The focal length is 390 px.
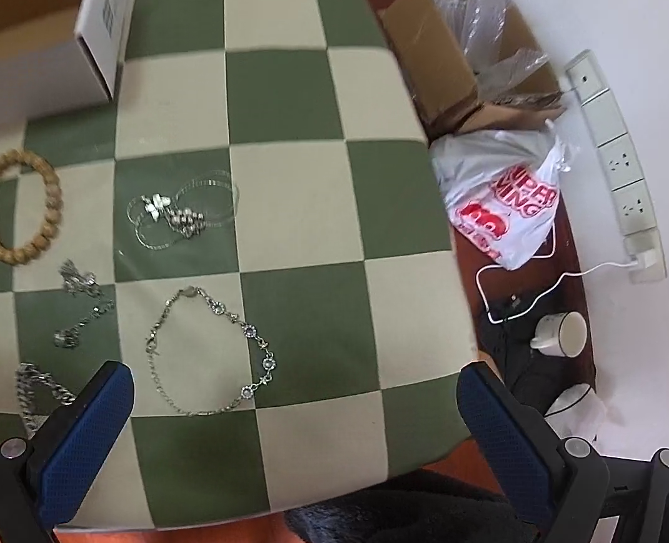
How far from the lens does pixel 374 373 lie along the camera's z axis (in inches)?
8.69

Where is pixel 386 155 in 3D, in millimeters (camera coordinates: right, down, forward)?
(35, -75, 242)

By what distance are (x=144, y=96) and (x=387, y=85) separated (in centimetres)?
16.7

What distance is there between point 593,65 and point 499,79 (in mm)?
201

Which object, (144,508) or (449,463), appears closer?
(144,508)

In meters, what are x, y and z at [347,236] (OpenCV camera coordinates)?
(0.008, -0.021, 0.228)

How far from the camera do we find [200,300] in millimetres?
204

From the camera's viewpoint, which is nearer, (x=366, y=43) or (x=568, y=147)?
(x=366, y=43)

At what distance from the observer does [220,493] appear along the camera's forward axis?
191mm

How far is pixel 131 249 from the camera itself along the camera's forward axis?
0.198m

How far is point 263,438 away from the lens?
0.661 ft

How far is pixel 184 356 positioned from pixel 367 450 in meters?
0.121

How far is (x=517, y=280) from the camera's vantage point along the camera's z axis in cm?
72.6

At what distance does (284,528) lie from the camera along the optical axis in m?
0.583

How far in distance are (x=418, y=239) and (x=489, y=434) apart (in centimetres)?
16.3

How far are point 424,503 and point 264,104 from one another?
33.2 cm

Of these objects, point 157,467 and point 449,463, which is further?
point 449,463

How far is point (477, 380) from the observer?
97 millimetres

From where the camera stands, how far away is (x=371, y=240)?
0.231 meters

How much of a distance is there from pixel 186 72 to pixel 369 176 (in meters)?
0.141

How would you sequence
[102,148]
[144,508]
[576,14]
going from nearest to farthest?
[144,508]
[102,148]
[576,14]

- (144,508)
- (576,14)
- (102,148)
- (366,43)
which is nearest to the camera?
(144,508)

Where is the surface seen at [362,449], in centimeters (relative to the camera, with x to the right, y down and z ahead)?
(1.9, 10.6, 21.3)
